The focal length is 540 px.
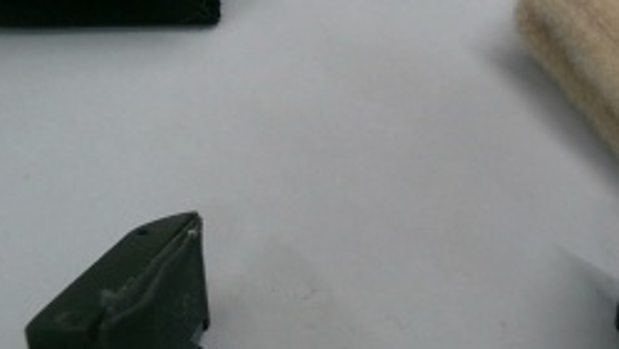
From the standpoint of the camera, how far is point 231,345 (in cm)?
10.2

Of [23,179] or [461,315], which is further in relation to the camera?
[23,179]

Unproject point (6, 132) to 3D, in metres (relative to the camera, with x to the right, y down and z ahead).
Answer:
(-0.070, -0.009, 0.133)

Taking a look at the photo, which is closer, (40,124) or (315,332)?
(315,332)

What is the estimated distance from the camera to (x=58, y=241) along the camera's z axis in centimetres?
11.7

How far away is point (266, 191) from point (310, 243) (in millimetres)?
16

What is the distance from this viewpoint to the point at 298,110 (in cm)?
13.0

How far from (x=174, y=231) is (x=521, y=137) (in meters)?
0.080

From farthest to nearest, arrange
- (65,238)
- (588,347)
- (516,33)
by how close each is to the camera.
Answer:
(516,33) → (65,238) → (588,347)

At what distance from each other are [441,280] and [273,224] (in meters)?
0.037

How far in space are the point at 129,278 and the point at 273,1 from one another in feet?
0.333

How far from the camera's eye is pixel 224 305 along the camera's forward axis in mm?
106

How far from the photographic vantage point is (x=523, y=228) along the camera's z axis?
109 mm

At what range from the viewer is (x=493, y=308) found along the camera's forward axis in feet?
0.329

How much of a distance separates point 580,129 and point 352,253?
0.061 metres

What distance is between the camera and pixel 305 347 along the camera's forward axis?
0.328 ft

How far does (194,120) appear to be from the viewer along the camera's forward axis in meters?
0.131

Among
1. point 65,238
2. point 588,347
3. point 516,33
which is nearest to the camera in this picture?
point 588,347

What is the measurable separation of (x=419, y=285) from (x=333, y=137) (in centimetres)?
4.0

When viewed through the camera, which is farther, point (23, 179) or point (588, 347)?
point (23, 179)

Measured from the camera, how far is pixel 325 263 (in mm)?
108

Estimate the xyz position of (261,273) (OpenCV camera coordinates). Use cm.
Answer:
(-0.9, 2.0, 10.9)

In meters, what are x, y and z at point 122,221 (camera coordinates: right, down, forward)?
(-0.039, 0.010, 0.118)
